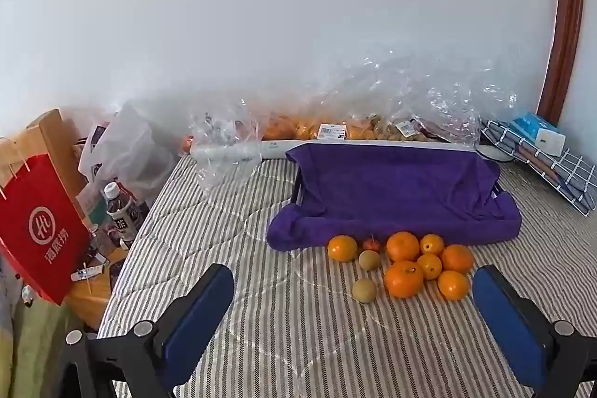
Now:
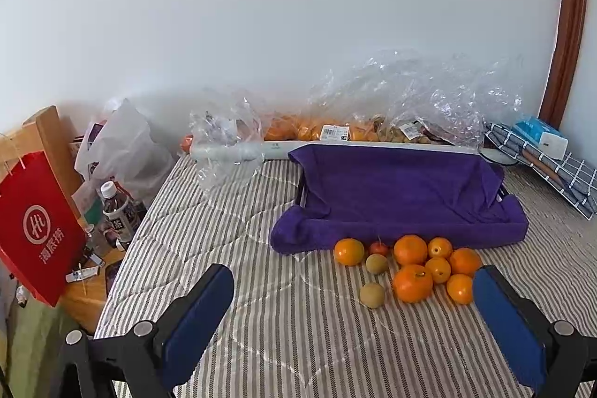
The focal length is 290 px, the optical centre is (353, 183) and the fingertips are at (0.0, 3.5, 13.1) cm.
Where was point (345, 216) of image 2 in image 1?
[341, 214]
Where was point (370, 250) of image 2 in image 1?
[362, 246]
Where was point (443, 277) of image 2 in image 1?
[434, 273]
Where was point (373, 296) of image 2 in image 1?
[365, 291]
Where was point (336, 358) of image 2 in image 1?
[328, 351]
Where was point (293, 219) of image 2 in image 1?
[289, 217]
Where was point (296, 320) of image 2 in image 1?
[290, 314]
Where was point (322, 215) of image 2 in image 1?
[318, 213]
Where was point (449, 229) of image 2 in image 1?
[443, 226]
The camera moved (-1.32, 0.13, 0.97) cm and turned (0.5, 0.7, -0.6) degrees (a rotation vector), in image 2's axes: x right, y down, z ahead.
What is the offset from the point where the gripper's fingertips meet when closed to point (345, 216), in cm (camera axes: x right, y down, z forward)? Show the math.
Same point in image 1: (341, 214)
Lens distortion: small
Corrected for the turn = (341, 214) rotated by (-0.5, -0.7, 0.6) degrees = (337, 216)
Parallax in x = 337 − 345 = -8 px, too small to triangulate
Estimated depth ≈ 39.8 cm
Right of the camera = (x − centre x) × depth / focal length = (345 − 353) × 39.8 / 290 = -1.1 cm
Down from the camera = (y − centre y) × depth / focal length = (216 − 183) × 39.8 / 290 = 4.5 cm
From the fingertips = (right, down, depth) − fingertips = (-1.1, 4.5, 39.8) − (0.0, 3.5, 13.1) = (-1.1, 1.0, 26.7) cm
Would closing now pinch that exact spot? no
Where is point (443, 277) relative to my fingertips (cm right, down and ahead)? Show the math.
Same point in image 1: (434, 273)
Lens distortion: too large to triangulate
Estimated depth ≈ 30.0 cm
Right of the camera ≈ 10.1 cm
Down from the camera ≈ 10.5 cm
From the fingertips = (right, down, depth) − fingertips = (10.1, 10.5, 30.0) − (0.0, 3.5, 13.1) = (10.1, 7.0, 16.9) cm
Would closing now pinch that exact spot? no
